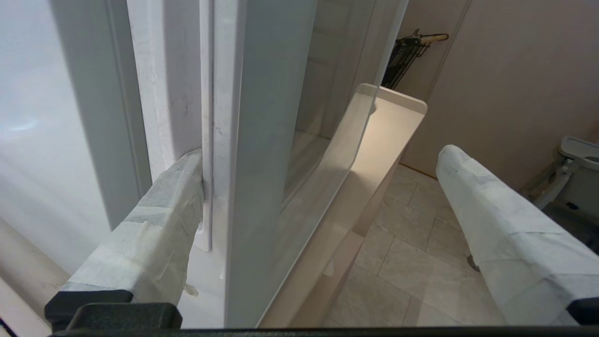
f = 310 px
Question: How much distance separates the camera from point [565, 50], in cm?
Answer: 154.9 cm

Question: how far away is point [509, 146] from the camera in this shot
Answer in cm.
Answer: 188.0 cm

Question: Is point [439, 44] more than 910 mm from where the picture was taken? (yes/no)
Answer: yes

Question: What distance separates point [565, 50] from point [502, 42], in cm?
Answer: 28.3 cm

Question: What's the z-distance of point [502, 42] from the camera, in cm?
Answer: 164.9 cm

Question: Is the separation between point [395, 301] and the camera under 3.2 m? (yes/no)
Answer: yes

